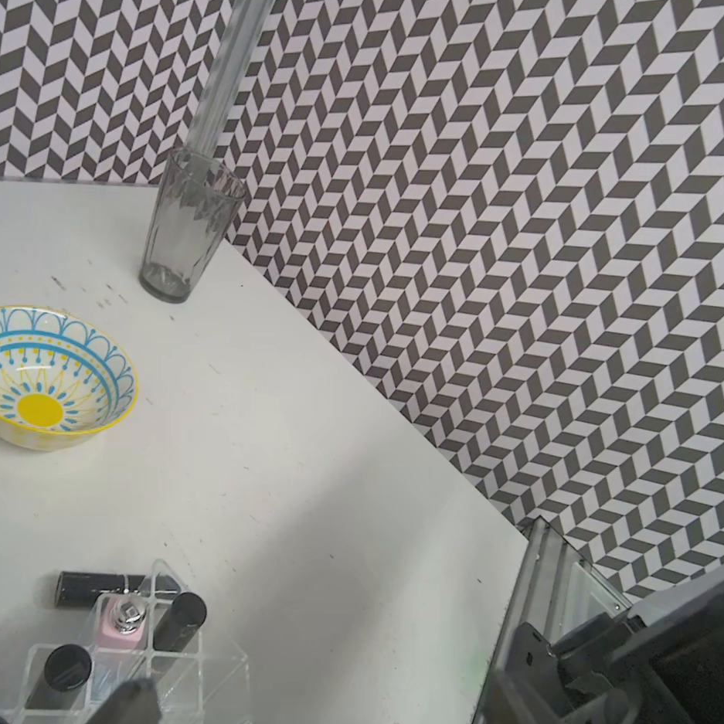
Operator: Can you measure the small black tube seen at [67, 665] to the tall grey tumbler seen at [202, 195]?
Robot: ~16.5 in.
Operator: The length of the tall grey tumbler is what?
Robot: ~5.9 in.
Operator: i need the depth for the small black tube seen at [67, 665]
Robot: ~9.1 in.
